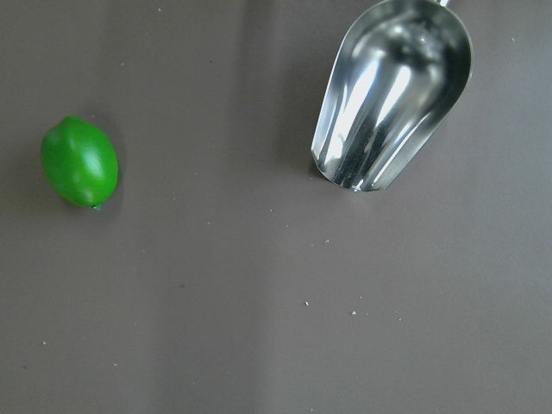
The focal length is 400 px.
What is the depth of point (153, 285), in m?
0.340
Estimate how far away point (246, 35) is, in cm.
34.2
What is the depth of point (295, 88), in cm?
33.8
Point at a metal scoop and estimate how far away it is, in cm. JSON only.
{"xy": [401, 71], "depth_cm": 31.0}
